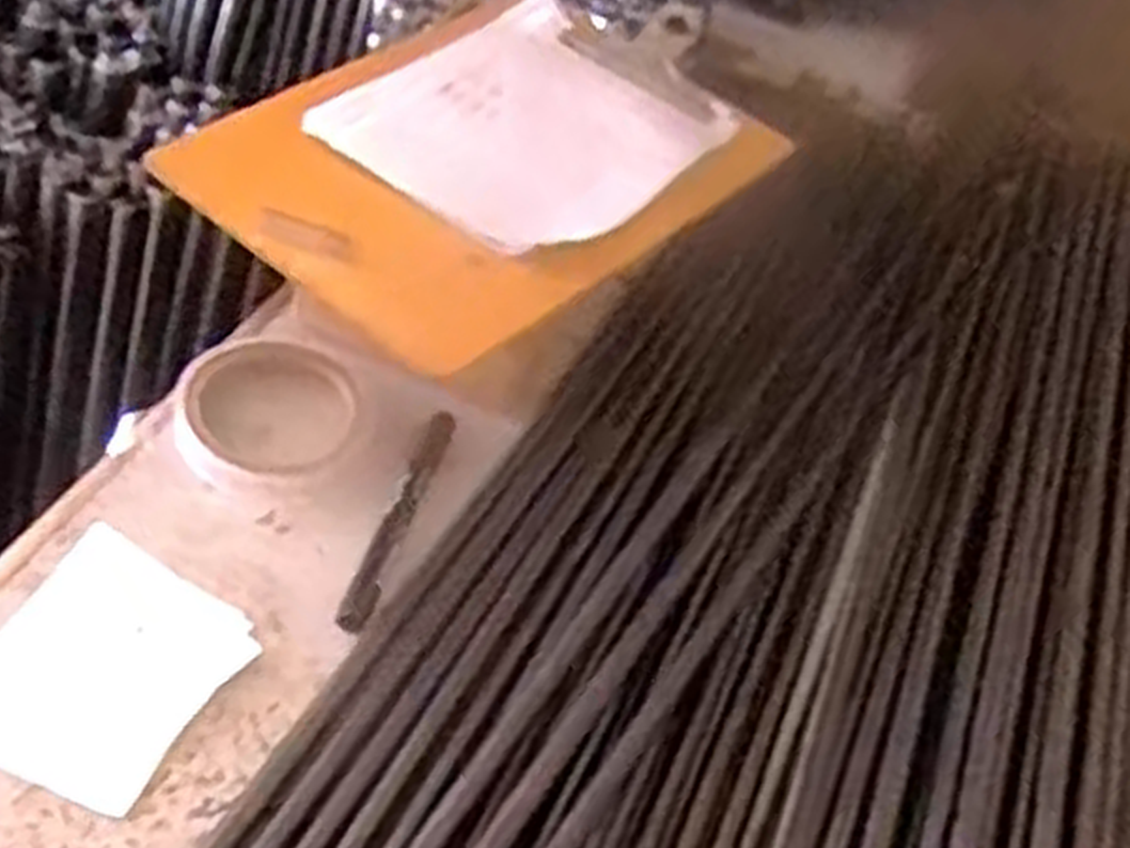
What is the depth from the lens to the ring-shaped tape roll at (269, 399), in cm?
67.3
